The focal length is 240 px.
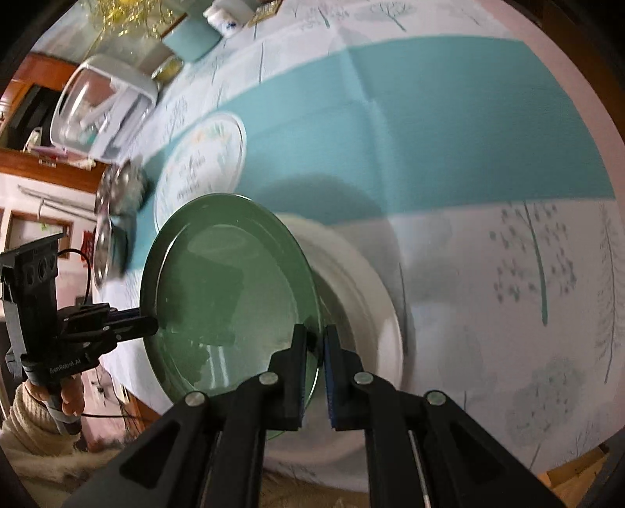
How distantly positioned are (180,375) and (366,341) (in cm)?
15.6

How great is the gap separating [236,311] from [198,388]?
0.08 m

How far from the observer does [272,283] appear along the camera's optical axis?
5.39 inches

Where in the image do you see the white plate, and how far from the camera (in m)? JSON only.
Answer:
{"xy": [367, 297], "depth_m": 0.155}

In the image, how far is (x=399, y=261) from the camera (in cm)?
16.3

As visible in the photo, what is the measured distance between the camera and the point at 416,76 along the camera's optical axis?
159mm

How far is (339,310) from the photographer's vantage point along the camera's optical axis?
16.1 cm

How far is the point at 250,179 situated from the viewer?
0.748 feet

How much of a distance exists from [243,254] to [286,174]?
0.333 feet

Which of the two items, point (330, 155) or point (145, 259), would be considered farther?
point (145, 259)

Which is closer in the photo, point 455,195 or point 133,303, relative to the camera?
point 455,195

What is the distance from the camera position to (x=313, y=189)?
196 millimetres

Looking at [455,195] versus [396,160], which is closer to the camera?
[455,195]

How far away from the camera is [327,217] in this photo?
18.9cm

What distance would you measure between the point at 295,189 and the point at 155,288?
0.523 ft

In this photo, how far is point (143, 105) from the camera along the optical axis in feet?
1.25

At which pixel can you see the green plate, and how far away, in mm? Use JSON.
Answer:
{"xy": [231, 285], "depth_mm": 152}

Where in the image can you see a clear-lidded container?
(102, 106)

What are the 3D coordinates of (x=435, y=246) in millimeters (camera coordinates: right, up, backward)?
(86, 16, -152)

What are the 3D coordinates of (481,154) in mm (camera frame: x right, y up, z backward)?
(132, 90, -137)
